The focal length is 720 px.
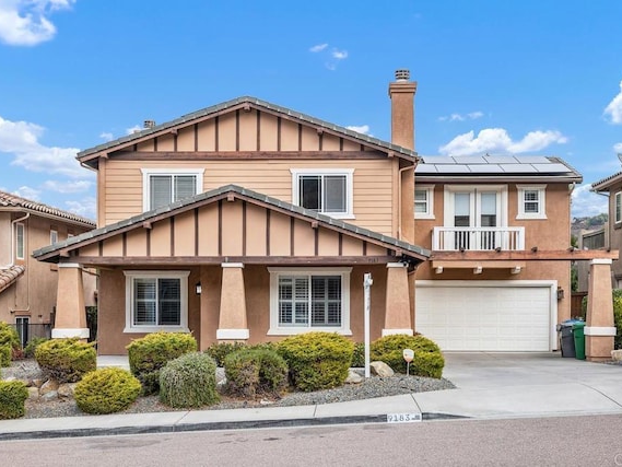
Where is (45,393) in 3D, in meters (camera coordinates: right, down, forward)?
(-5.30, 3.18, 14.40)

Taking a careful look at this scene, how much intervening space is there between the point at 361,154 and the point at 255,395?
29.8 ft

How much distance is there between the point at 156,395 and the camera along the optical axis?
555 inches

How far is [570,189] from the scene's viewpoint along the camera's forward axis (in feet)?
78.7

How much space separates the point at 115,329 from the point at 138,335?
70cm

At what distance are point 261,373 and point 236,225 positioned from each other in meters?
4.88

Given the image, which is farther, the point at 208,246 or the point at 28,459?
the point at 208,246

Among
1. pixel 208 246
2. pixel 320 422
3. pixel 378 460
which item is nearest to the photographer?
pixel 378 460

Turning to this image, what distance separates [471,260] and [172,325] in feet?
30.1

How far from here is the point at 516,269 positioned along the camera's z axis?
23.5 meters

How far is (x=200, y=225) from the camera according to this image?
17572mm

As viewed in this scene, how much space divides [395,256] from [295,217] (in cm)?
257

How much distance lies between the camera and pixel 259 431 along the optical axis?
11.4 meters

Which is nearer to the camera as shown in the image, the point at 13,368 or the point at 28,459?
the point at 28,459

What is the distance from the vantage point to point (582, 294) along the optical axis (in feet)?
88.4

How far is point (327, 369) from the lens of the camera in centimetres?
1402

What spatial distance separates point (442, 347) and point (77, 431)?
1484 cm

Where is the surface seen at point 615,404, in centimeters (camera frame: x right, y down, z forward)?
(521, 291, 1218)

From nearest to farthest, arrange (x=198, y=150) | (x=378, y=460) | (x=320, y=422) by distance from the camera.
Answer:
(x=378, y=460) → (x=320, y=422) → (x=198, y=150)

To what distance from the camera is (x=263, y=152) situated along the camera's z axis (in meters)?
20.5

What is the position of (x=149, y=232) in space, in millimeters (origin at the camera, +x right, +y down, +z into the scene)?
(-3951, -27, 17590)

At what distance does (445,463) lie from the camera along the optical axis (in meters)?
8.63
